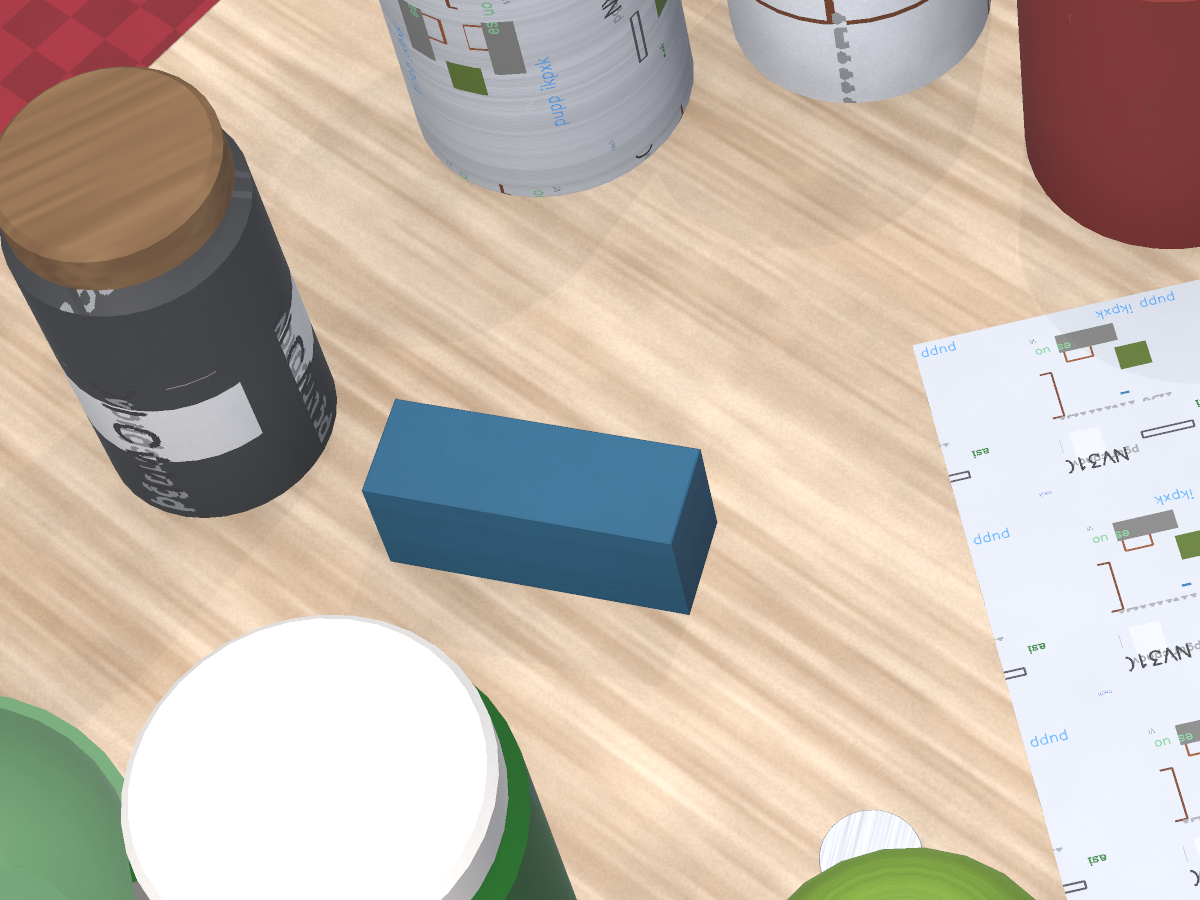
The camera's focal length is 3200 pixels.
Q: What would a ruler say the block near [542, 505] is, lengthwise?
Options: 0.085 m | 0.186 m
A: 0.085 m
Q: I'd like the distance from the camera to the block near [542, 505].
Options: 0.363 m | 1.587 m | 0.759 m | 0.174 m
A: 0.759 m
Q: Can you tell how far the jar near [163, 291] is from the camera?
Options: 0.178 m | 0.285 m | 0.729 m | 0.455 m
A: 0.729 m
